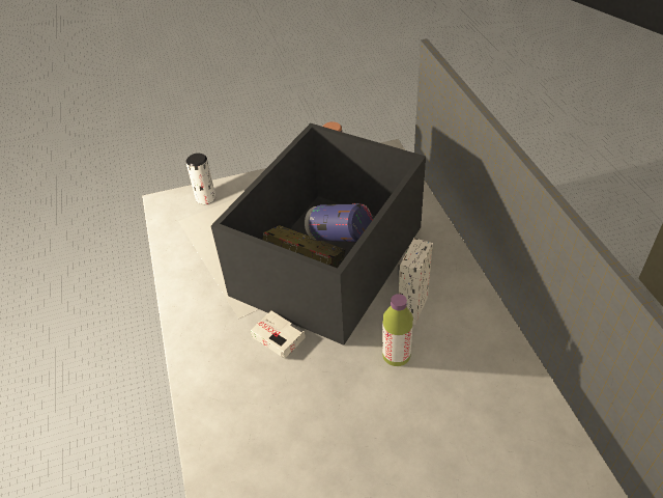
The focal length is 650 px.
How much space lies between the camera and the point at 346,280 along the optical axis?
4.084 ft

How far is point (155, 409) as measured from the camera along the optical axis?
2.084 meters

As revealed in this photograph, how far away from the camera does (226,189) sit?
1.739 m

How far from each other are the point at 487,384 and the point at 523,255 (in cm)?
30.0

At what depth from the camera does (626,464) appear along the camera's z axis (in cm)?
120.0

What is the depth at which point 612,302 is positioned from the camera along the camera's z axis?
1.117 metres

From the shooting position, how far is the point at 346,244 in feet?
5.139

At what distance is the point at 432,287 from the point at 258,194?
0.442 meters

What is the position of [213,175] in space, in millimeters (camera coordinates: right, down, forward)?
(-529, -329, 2912)

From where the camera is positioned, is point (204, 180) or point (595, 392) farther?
point (204, 180)

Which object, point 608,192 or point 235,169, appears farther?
point 235,169

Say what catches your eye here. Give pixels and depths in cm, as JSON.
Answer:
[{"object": "can", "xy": [201, 178], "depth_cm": 163.4}, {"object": "jar", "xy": [337, 222], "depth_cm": 136.2}, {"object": "box", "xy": [278, 334], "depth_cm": 135.8}]

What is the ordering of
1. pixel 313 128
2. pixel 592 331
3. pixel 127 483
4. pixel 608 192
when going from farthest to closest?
pixel 608 192 → pixel 127 483 → pixel 313 128 → pixel 592 331

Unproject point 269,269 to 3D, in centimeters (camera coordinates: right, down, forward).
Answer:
(-12.5, 4.1, 131.1)

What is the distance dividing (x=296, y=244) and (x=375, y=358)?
301 millimetres

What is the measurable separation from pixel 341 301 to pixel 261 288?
0.207m

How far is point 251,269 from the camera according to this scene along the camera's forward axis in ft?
4.418

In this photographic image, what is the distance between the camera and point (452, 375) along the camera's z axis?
1.299 metres
